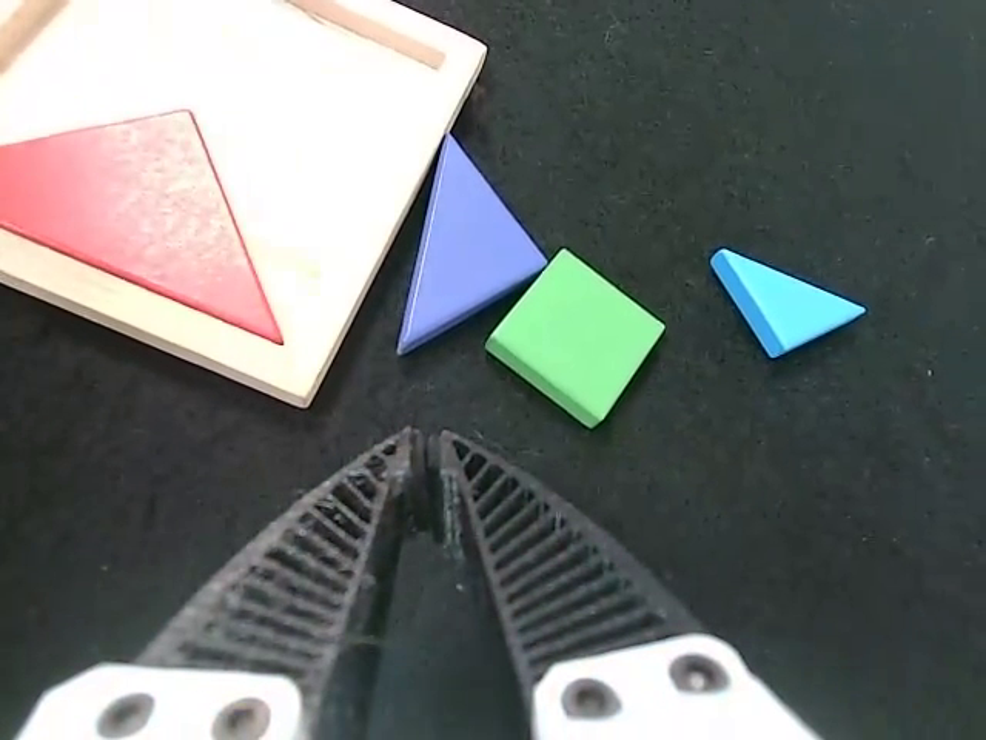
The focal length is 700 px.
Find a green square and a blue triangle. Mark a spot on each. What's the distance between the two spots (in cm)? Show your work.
Green square: pixel (573, 338), depth ~ 18.0 cm
Blue triangle: pixel (478, 255), depth ~ 18.4 cm
Difference in the image plane ~ 3.3 cm
Depth difference = 18.4 - 18.0 = 0.4 cm
Distance = sqrt(difference in the image plane**2 + depth difference**2) = sqrt(3.3**2 + 0.4**2) = 3.3 cm
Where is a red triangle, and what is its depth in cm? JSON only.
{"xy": [120, 196], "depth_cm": 17.2}
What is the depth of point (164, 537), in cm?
15.1
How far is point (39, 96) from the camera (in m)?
0.18
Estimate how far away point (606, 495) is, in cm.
17.6
